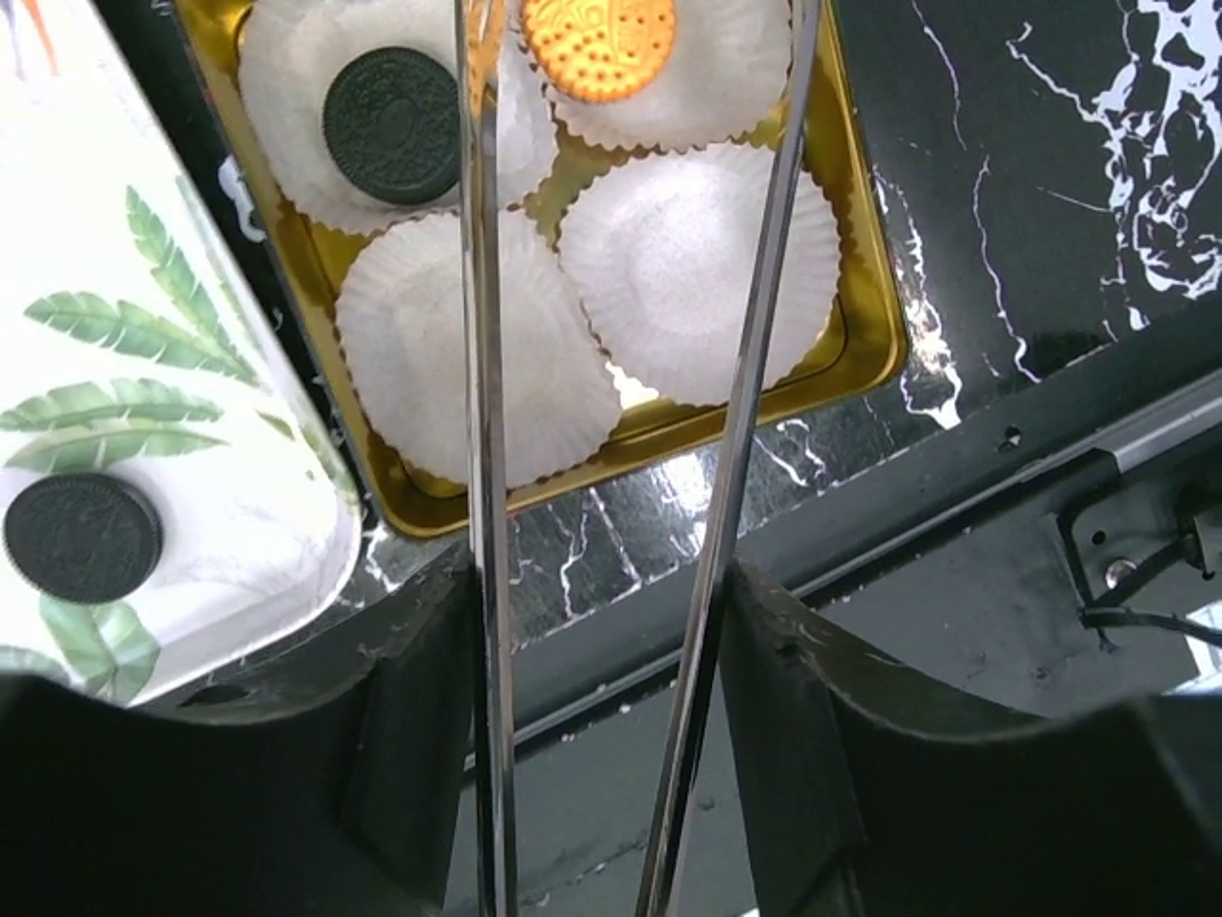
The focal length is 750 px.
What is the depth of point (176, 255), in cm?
24.1
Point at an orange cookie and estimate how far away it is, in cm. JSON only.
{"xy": [600, 48], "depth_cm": 23.0}
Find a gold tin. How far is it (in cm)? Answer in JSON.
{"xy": [860, 352], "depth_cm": 25.1}
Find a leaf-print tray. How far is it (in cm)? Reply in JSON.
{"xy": [146, 377], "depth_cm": 24.7}
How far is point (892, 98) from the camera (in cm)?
26.0
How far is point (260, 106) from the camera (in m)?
0.222
